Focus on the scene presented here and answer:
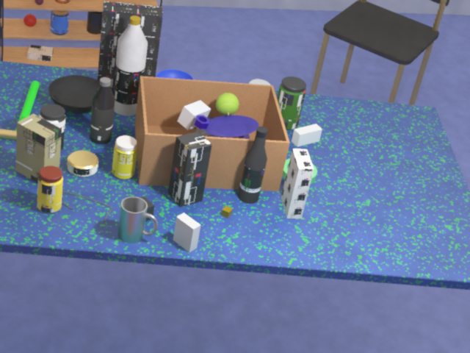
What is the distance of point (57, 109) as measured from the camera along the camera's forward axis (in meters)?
2.642

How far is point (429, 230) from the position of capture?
2.676 m

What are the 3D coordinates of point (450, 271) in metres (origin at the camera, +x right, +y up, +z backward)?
(0.580, -0.256, -2.544)

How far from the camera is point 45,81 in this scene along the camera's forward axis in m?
2.985

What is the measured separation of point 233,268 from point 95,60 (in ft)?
7.971

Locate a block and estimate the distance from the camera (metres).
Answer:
[306,134], 2.901 metres

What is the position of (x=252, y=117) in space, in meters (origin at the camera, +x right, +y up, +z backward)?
(0.053, 0.181, -2.900)

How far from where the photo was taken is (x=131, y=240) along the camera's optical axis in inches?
95.52

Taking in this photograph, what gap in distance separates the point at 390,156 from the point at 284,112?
357 millimetres

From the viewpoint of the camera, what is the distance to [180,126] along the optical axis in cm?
288.7

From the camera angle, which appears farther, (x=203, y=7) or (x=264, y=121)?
(x=203, y=7)

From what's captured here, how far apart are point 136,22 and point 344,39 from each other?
5.682 ft

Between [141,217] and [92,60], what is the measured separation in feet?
7.821

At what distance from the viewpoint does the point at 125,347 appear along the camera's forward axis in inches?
125.53

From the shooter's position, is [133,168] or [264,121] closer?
[133,168]

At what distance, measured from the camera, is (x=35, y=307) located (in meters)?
3.272

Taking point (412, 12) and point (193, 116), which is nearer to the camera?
point (193, 116)

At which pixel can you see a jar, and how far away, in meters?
(50,189), 2.425 meters

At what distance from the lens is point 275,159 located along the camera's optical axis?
8.666ft
